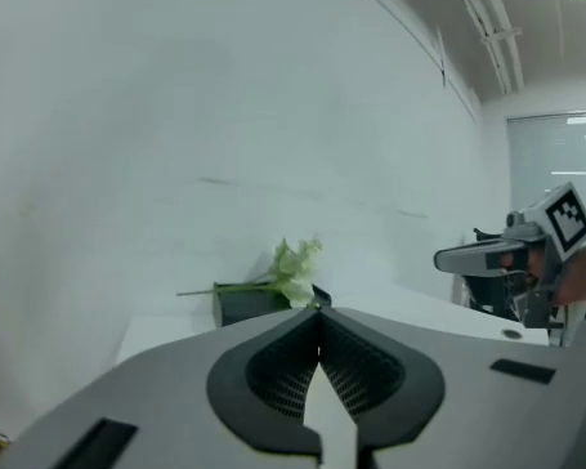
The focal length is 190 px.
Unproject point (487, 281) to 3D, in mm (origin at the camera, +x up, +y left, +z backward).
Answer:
(-61, -221, -160)

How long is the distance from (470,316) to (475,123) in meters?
2.034

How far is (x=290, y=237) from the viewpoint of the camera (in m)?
0.508

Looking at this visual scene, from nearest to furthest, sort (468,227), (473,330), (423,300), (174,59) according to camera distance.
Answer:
(174,59)
(473,330)
(423,300)
(468,227)

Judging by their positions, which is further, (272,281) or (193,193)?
(272,281)

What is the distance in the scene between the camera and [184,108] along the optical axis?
1.143 ft

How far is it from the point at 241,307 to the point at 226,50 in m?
0.582

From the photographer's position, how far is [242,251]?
458 millimetres

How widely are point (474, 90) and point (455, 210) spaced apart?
1808 millimetres

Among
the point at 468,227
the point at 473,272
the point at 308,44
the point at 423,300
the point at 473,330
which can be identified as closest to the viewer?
the point at 473,272

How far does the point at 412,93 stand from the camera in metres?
0.692

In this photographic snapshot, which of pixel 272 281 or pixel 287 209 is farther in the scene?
pixel 287 209

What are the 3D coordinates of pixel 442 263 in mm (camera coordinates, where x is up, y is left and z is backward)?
(-37, -170, -186)

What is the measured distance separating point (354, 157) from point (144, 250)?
2.026 ft

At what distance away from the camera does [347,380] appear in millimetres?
85

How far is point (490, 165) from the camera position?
1.541 meters

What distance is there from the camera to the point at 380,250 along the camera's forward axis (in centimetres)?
68.1

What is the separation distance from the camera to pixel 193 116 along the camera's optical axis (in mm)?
361

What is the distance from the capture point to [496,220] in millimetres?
1564

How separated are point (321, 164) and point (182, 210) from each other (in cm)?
37.2

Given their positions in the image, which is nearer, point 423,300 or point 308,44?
point 308,44

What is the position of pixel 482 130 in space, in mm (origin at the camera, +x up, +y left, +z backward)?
(1125, -2087, -1382)

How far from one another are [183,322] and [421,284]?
40.54 inches
